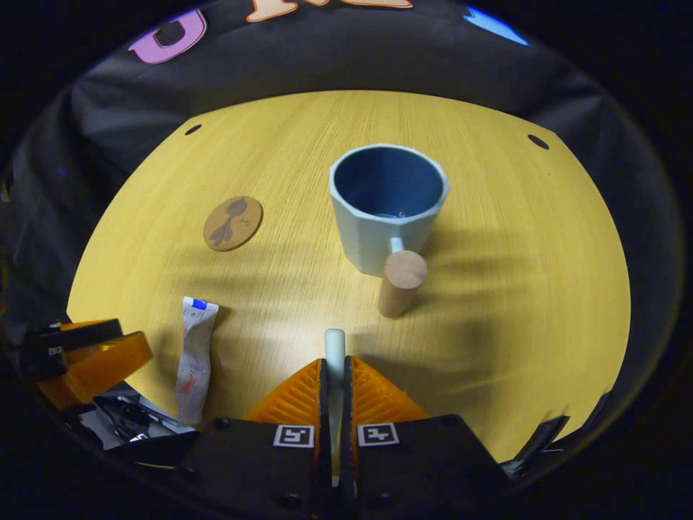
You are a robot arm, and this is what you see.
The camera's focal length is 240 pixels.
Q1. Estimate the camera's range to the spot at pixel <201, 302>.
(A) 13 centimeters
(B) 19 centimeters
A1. (B)

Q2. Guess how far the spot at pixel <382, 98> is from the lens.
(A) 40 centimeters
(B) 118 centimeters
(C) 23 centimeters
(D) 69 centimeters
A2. (A)

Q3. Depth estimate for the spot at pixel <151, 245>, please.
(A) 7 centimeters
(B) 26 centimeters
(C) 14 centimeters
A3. (B)

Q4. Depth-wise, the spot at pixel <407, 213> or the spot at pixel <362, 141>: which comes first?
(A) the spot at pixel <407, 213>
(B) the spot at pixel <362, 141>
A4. (A)

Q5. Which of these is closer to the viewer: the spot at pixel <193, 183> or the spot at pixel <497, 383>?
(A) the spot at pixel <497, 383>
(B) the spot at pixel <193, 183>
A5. (A)

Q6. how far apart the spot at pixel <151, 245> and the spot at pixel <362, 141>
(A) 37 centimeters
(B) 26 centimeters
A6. (A)

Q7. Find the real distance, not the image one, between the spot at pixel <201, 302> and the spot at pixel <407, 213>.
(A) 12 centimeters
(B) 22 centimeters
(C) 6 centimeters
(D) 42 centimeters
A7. (B)

